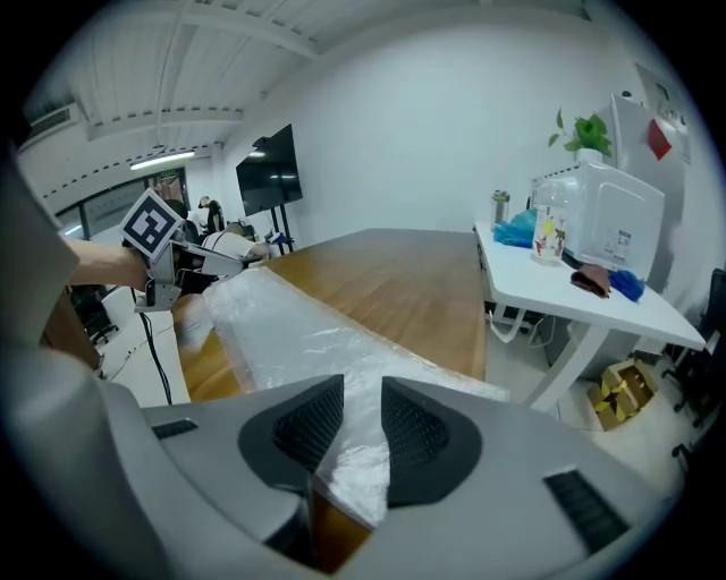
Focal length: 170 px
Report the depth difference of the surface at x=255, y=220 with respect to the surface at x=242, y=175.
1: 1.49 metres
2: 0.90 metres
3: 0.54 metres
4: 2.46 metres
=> 2
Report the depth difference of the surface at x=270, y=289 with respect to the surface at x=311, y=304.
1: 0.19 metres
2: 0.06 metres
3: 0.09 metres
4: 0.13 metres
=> 2
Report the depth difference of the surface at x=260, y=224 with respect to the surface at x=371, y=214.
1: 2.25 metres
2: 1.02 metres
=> 2
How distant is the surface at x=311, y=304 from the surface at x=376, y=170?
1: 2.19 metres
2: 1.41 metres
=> 2
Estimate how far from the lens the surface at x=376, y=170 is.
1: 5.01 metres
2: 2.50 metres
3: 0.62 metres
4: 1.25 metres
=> 4
